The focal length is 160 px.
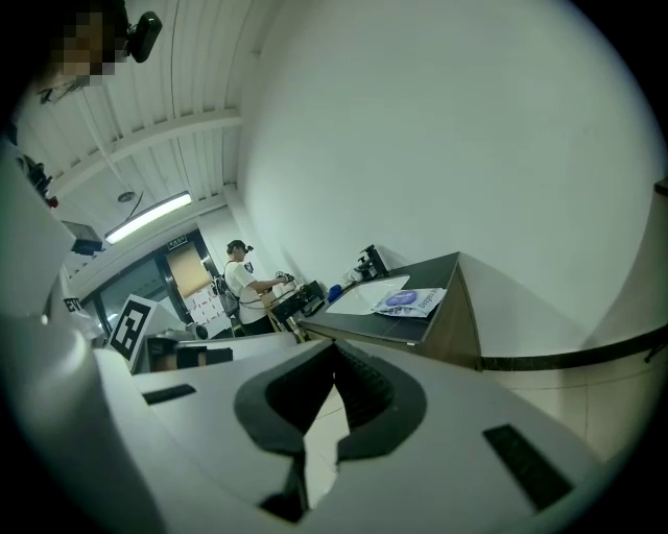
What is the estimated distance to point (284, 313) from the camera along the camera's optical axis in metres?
1.32

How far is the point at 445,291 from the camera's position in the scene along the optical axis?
1.181ft

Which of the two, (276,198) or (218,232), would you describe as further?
(218,232)

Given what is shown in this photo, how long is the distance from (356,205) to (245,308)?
145.8 cm

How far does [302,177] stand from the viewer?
3.428 feet

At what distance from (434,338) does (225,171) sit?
121.44 inches

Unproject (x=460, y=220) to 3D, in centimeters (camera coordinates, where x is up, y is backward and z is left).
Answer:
(16.9, -49.3, -47.6)

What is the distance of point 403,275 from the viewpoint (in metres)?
0.69

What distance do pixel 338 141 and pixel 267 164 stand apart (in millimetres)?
945

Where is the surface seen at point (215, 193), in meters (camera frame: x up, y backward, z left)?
(1.310, -2.325, 2.176)

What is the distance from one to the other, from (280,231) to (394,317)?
164.9cm

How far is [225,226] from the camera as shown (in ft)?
8.06

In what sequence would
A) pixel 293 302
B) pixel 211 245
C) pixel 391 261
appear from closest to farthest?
pixel 391 261
pixel 293 302
pixel 211 245

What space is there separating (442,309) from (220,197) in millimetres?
3413

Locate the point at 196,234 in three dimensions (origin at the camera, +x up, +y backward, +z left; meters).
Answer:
(0.594, -2.412, 2.634)

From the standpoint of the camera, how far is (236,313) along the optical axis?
4.848 feet

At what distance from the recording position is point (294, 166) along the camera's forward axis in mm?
1040

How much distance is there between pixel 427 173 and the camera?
0.50m

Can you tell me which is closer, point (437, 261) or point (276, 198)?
point (437, 261)

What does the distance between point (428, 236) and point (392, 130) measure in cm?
46.6

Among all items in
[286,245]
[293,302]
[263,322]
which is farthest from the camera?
[286,245]

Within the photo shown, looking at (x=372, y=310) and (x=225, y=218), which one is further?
(x=225, y=218)

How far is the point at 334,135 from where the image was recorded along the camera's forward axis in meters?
0.69
